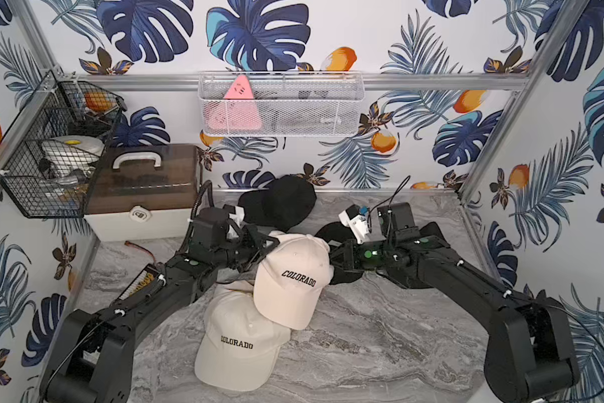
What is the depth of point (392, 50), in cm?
90.2
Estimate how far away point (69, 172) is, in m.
0.859
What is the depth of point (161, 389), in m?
0.847
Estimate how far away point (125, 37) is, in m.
0.881
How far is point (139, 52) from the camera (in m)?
0.909
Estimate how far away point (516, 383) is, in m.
0.467
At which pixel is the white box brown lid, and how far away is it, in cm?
(135, 187), 112.6 cm
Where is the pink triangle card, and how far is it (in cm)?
(237, 111), 90.5 cm
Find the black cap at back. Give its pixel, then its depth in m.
(280, 204), 1.126 m
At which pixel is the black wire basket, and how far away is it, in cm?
(49, 166), 85.4 cm
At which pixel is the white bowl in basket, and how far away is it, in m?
(77, 157), 0.818 m
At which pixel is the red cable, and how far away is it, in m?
(127, 243), 1.105 m
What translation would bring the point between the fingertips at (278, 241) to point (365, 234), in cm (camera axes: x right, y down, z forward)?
19.1, -1.6, -3.3
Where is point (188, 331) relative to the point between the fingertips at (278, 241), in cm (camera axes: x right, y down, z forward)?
-22.2, 22.6, 8.3
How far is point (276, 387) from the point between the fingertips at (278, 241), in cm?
33.2
